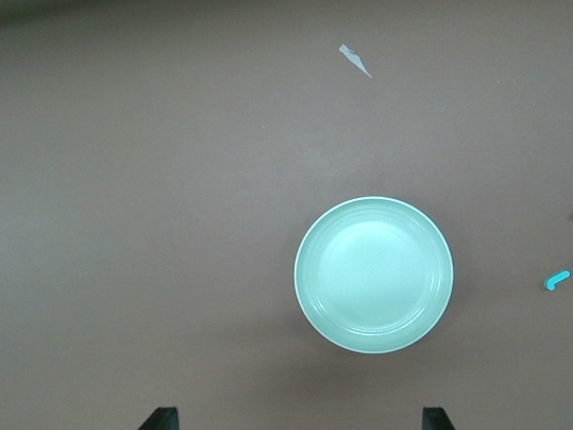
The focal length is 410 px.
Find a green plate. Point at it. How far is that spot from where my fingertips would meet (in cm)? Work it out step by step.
Where the fingertips would meet: pixel (301, 416), depth ≈ 16.4 cm
Green plate: pixel (372, 271), depth ≈ 53.3 cm
Ahead = object depth - fingertip depth = 53.3 - 16.4 = 36.9 cm
Right of the fingertips ≈ 6.8 cm
Down from the fingertips ≈ -4.7 cm
Total distance = √(ahead² + right² + down²) = √(36.9² + 6.8² + (-4.7)²) = 37.8 cm
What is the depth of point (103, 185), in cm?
54.1
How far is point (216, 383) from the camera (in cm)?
56.0
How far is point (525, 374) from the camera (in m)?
0.545
